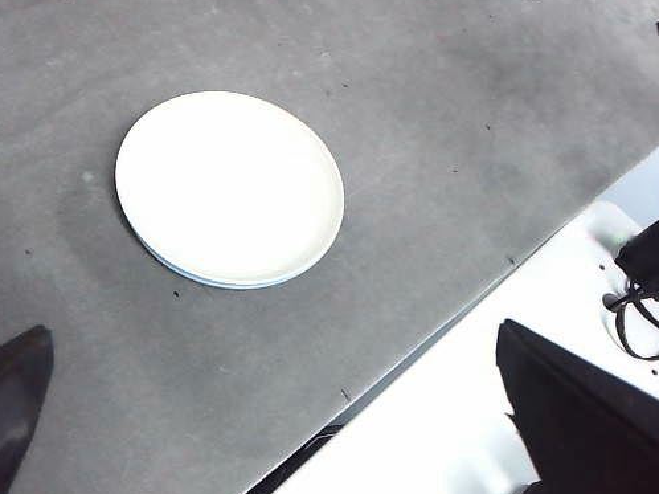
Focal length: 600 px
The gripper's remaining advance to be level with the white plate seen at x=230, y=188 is 0.406 metres.
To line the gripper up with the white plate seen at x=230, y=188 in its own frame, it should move 0.043 metres to the left and 0.114 metres down.
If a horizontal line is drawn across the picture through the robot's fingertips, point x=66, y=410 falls below it.
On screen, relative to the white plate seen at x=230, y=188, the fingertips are lower.
